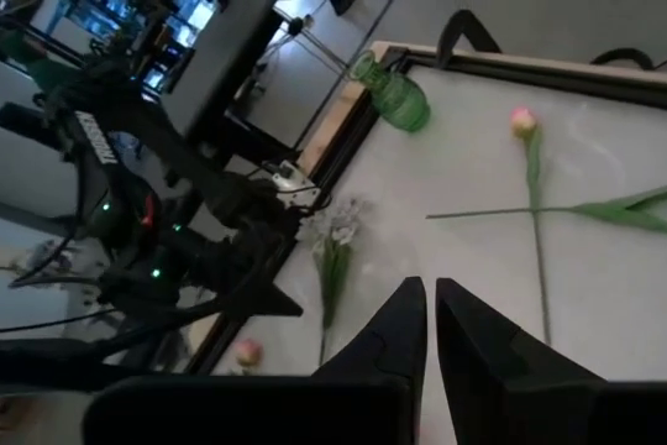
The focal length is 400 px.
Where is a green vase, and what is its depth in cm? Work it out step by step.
Position in the image: (394, 95)
Edge pixels: (358, 59), (423, 125)
Apparent size = √((423 − 358)² + (125 − 59)²) = 93 px
True size ≈ 13.8 cm
Distance = focal length × true size ÷ apparent size = 400 × 13.8 ÷ 93 = 59.4 cm
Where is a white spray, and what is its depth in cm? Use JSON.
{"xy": [335, 241], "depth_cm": 66.1}
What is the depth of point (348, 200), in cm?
68.7
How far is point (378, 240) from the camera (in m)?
0.598
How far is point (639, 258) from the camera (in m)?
0.359
